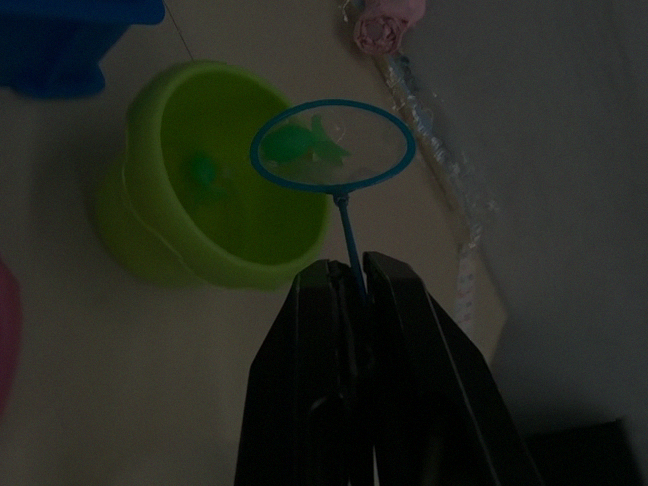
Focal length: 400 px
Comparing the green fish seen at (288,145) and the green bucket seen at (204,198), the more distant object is the green bucket.
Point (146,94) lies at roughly 18 cm from the camera.
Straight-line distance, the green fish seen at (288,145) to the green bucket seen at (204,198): 10 cm.
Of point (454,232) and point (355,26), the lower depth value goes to point (355,26).
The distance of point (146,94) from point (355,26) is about 41 cm.
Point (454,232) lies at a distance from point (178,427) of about 48 cm.
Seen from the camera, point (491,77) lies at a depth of 57 cm.
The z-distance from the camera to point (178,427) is 25 cm.
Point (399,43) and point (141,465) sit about 51 cm from each other.
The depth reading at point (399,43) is 51 cm.
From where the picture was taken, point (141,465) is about 22 cm away.
